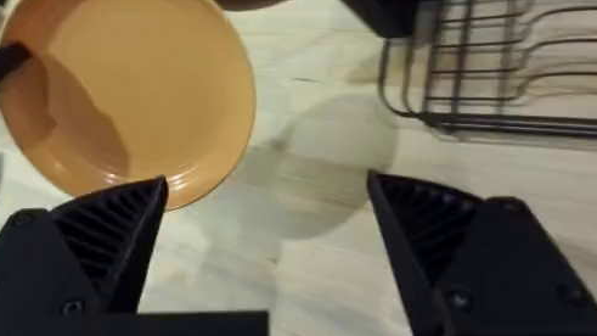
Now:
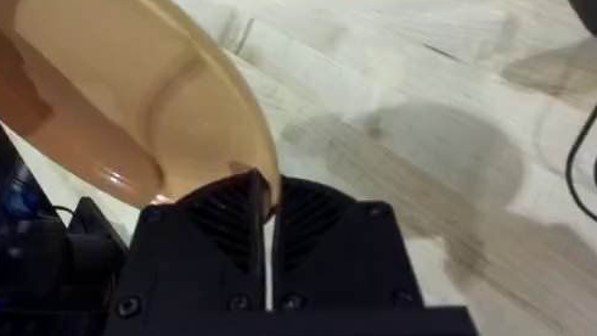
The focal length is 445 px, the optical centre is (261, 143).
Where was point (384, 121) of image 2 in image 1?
[281, 136]
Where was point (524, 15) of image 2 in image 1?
[347, 43]
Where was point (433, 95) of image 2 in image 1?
[308, 108]
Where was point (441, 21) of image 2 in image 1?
[300, 61]
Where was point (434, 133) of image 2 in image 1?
[315, 131]
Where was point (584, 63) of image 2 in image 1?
[387, 60]
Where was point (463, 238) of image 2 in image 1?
[354, 191]
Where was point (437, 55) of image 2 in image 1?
[303, 82]
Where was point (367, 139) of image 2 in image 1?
[273, 152]
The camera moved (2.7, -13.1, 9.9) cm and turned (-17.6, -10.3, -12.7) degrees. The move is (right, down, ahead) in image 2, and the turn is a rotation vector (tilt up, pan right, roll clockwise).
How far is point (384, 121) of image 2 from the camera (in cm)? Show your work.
Match in image 1: (281, 136)
Lens distortion: small
Without the rotation = (281, 136) rotated by (17.6, 10.3, 12.7) degrees = (383, 7)
Parallax in y = 7 − 121 = -114 px
Pixels from centre = 7 − 143 = -136 px
Depth = (focal length × move down − pixels from centre × move ahead) ÷ parallax = (445 × (-13.1) − (-136) × 9.9) ÷ (-114) = (-5829.5 − (-1346.4)) ÷ (-114) = -4483.1 ÷ (-114) = 39.3 cm
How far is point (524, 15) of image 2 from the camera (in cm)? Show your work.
Match in image 1: (347, 43)
Lens distortion: small
Without the rotation = (347, 43) rotated by (17.6, 10.3, 12.7) degrees = (492, -91)
Parallax in y = -91 − 15 = -106 px
Pixels from centre = -91 − 143 = -234 px
Depth = (focal length × move down − pixels from centre × move ahead) ÷ parallax = (445 × (-13.1) − (-234) × 9.9) ÷ (-106) = (-5829.5 − (-2316.6)) ÷ (-106) = -3512.9 ÷ (-106) = 33.1 cm
